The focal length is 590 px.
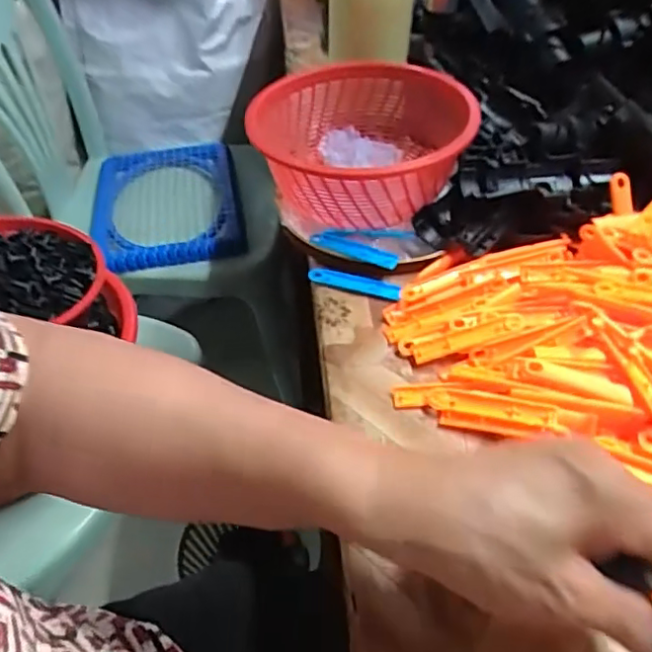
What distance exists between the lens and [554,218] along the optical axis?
1.478ft

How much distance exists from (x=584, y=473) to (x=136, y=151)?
1.097m

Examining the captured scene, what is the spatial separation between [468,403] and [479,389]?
0.014m

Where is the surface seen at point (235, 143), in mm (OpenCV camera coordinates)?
(-178, -358, 1161)

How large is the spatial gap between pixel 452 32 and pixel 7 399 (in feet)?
1.682

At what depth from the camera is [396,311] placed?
431 mm

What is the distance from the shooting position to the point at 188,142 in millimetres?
1138

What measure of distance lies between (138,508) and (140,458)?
39 mm

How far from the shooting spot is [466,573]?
0.723ft

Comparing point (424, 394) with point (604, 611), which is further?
point (424, 394)

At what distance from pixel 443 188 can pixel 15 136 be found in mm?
731

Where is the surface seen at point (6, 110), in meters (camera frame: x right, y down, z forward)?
(-0.466, -0.315, 0.862)

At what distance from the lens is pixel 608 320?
0.378 metres

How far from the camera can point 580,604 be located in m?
0.217

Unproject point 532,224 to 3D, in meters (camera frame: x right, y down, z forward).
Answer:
(0.158, -0.077, 0.451)

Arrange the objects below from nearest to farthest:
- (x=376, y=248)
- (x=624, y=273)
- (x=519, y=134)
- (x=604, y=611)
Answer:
(x=604, y=611) < (x=624, y=273) < (x=376, y=248) < (x=519, y=134)

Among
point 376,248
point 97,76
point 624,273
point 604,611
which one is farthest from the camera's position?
point 97,76

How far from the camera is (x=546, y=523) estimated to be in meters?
0.217

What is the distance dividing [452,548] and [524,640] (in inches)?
4.07

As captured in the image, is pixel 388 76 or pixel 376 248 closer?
pixel 376 248

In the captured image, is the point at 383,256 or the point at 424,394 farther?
the point at 383,256

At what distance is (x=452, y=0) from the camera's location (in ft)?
1.858

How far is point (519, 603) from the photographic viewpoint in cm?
21.7
